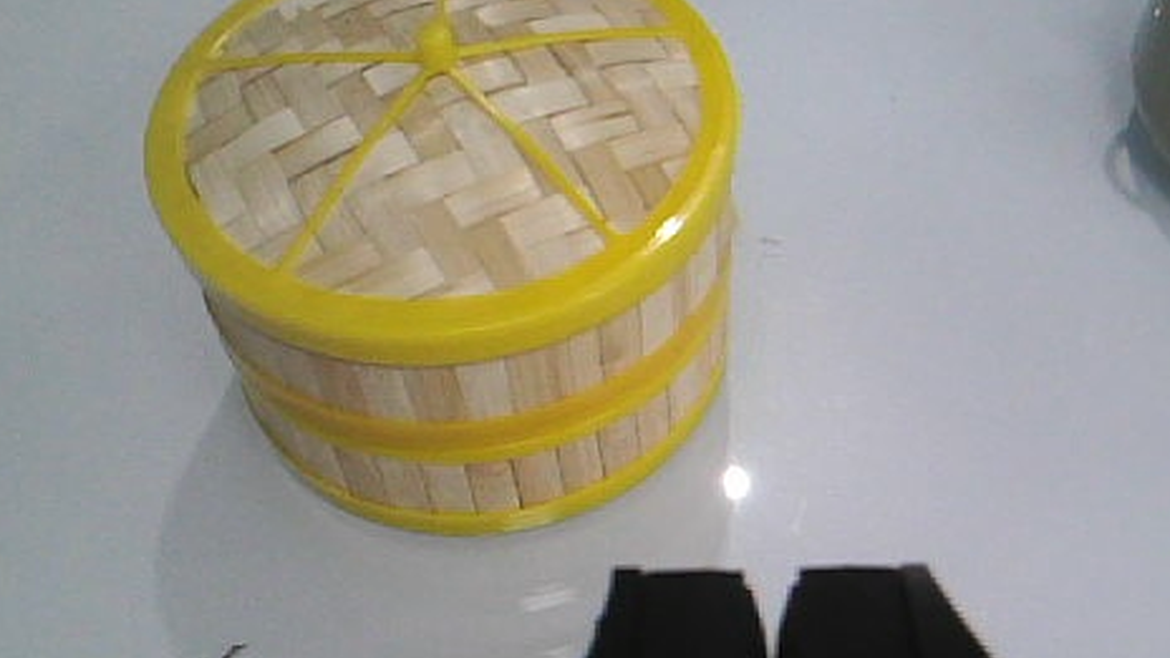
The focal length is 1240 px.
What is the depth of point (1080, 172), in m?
0.68
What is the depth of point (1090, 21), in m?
0.76
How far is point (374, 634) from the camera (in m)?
0.49
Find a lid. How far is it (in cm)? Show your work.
Pixel: (445, 147)
Opposite edges: (147, 146), (732, 146)
Apparent span = 732 - 147 = 585 px
Physical span ≈ 21.5 cm
Depth = focal length · physical span / apparent span = 1240 · 21.5 / 585 = 45.6 cm
